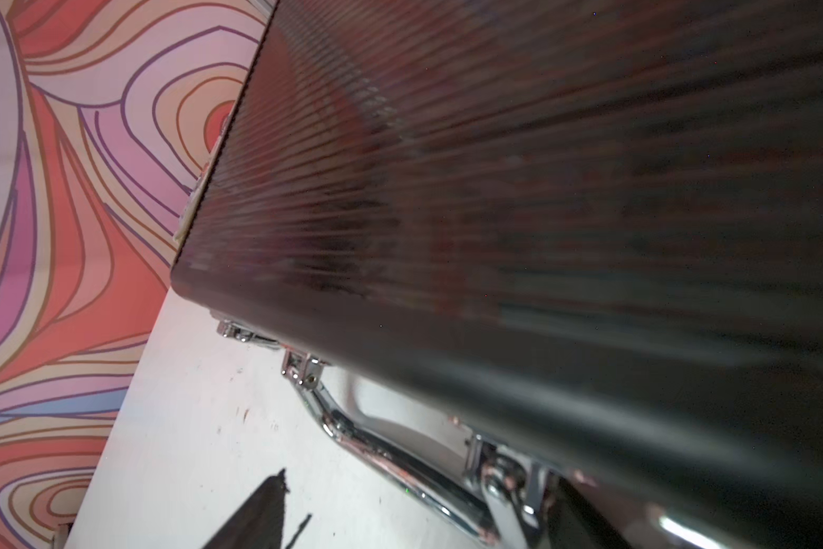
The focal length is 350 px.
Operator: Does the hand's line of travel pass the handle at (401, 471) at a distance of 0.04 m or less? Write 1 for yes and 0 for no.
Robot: 1
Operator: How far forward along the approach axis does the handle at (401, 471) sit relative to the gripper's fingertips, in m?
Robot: 0.026 m.
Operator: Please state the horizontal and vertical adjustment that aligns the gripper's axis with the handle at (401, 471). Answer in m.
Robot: 0.006 m to the left; 0.023 m down.
